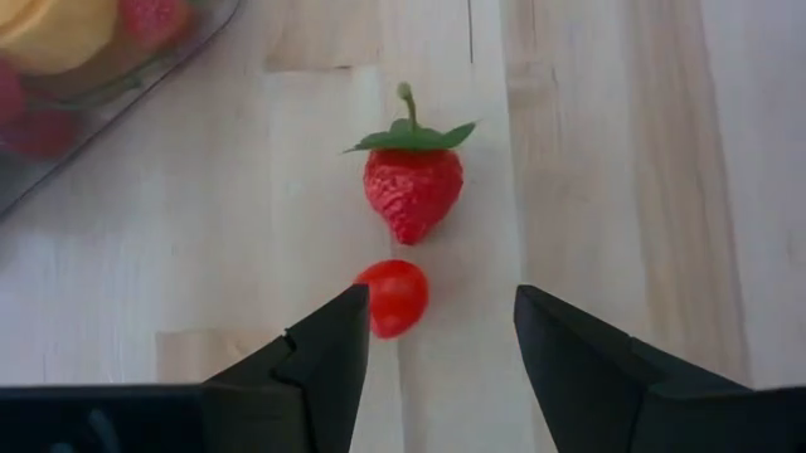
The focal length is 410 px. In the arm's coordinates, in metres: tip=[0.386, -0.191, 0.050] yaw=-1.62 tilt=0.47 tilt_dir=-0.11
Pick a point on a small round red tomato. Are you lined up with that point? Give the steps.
Small round red tomato: at (396, 281)
Going straight down, the gripper lands at: (433, 297)
Error right in the picture ≈ -0.013 m
Error up in the picture ≈ 0.005 m
Picture right, in the arm's axes = (cos(yaw), sin(yaw)) = (cos(-1.62), sin(-1.62)) = (-0.049, -0.999)
Picture up, in the arm's axes = (-sin(yaw), cos(yaw)) = (0.999, -0.049)
Move = error right × picture right + error up × picture up = -0.013 × (-0.049, -0.999) + 0.005 × (0.999, -0.049) = (0.006, 0.013) m
Goal = tip + move = (0.386, -0.191) + (0.006, 0.013) = (0.392, -0.178) m
Distance to move = √(0.006² + 0.013²) = 0.014 m
Lined up (within 0.02 m)? 0.014 < 0.02, so yes
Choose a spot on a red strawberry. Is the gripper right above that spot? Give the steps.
Red strawberry: at (160, 35)
Going straight down, the gripper lands at: (433, 297)
Error right in the picture ≈ -0.094 m
Error up in the picture ≈ 0.090 m
Picture right, in the arm's axes = (cos(yaw), sin(yaw)) = (cos(-1.62), sin(-1.62)) = (-0.049, -0.999)
Picture up, in the arm's axes = (-sin(yaw), cos(yaw)) = (0.999, -0.049)
Move = error right × picture right + error up × picture up = -0.094 × (-0.049, -0.999) + 0.090 × (0.999, -0.049) = (0.095, 0.089) m
Goal = tip + move = (0.386, -0.191) + (0.095, 0.089) = (0.481, -0.102) m
Distance to move = √(0.095² + 0.089²) = 0.130 m
Lined up (within 0.02 m)? 0.130 ≥ 0.02, so no
